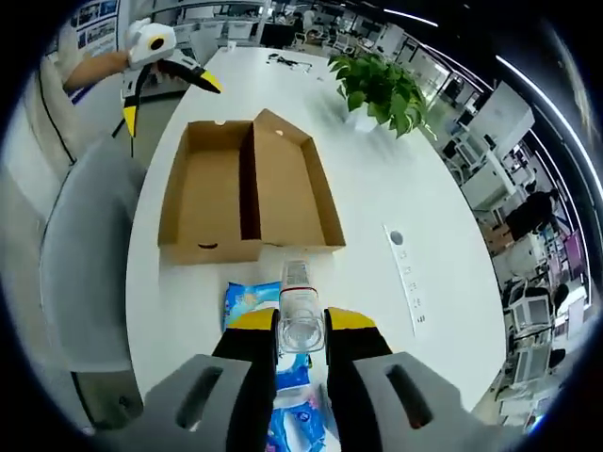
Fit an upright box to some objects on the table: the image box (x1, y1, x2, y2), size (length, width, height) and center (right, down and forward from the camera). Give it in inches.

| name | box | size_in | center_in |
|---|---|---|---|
| open brown cardboard box | [158, 109, 345, 265] | [12.5, 12.3, 3.5] | [-3.8, -3.5, 14.4] |

